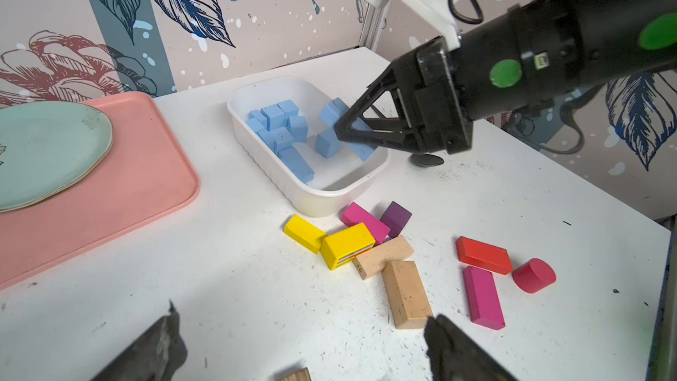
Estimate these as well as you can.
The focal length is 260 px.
The along-axis distance from the fingertips to the light blue block located at 296,121 works out to 37.3 cm.
The pink tray located at 142,183 is positioned to the gripper's left.
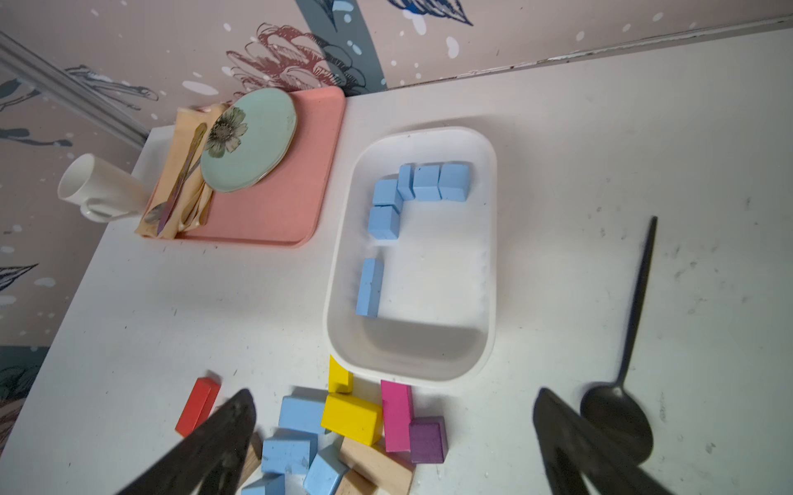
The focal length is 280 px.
The along-axis distance from the fingertips to the black spoon works out to 8.6 cm.
The white tray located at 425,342 is positioned to the gripper's right.
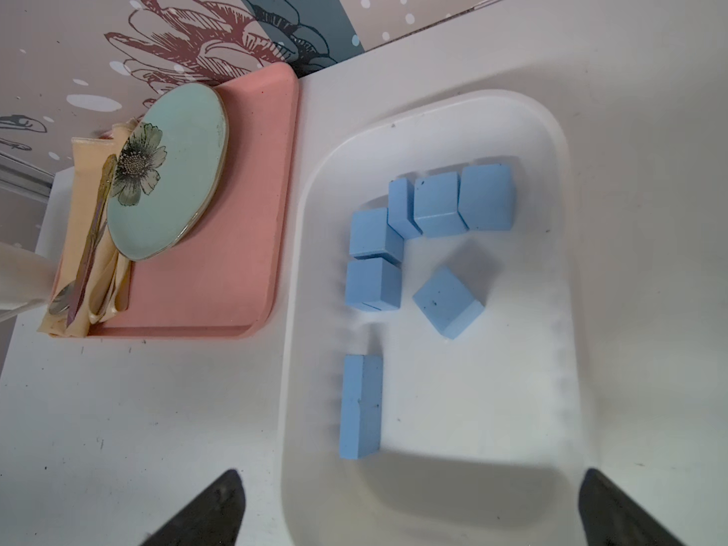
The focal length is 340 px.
The along-axis distance from the fingertips to the white tray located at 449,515 works out to 6.7 cm.
The white tray is positioned to the gripper's right.
